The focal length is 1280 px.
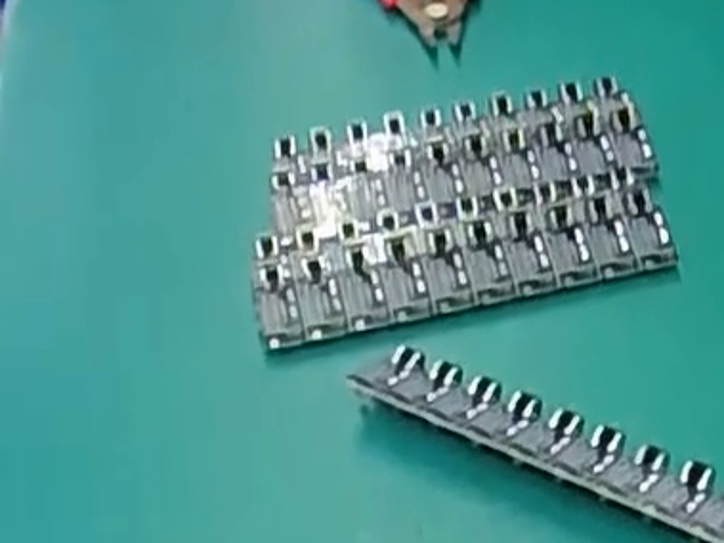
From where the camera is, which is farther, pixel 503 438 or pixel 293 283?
pixel 293 283

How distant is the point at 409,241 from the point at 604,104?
0.08m

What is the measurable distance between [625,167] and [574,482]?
0.12m

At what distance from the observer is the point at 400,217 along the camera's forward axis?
1.151 ft

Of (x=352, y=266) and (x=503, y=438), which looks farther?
(x=352, y=266)

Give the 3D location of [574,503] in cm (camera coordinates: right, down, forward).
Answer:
(4.7, 5.1, 27.8)

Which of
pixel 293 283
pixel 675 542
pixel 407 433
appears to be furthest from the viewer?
pixel 293 283

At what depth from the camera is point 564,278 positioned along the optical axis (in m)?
0.33

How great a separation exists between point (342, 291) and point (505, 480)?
72mm

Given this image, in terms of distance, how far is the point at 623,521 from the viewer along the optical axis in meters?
0.27

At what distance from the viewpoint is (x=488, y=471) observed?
0.944ft

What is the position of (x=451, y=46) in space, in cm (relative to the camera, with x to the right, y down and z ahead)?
(3.0, -7.4, 43.2)

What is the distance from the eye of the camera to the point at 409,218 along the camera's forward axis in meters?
0.35

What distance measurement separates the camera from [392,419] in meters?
0.30

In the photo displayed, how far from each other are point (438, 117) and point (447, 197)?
0.03m

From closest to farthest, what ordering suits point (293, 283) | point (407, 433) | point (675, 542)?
point (675, 542) → point (407, 433) → point (293, 283)

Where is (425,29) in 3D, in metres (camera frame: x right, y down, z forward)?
(0.022, -0.081, 0.436)

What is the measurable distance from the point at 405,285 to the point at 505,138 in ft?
0.22

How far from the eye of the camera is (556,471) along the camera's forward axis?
0.28 metres

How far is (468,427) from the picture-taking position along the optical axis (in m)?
0.29

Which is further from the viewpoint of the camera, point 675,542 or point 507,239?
point 507,239

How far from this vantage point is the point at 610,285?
332 mm
